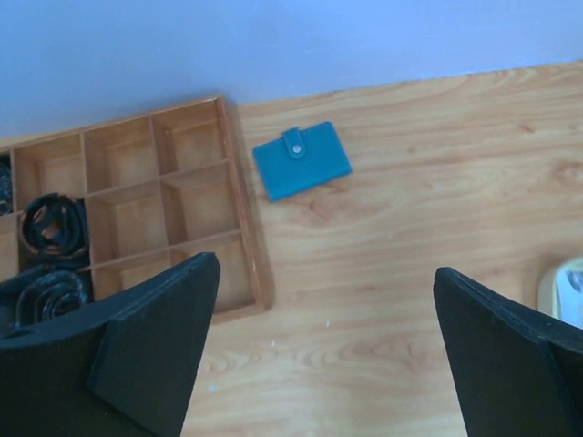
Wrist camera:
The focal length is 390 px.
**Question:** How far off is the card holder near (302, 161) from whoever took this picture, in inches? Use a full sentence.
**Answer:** Relative to the camera, the card holder near (302, 161) sits at a depth of 18.8 inches.

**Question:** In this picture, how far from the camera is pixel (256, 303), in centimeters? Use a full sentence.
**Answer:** Relative to the camera, pixel (256, 303) sits at a depth of 41.3 centimeters.

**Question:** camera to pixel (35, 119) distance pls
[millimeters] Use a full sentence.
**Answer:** The depth of pixel (35, 119) is 507 millimeters.

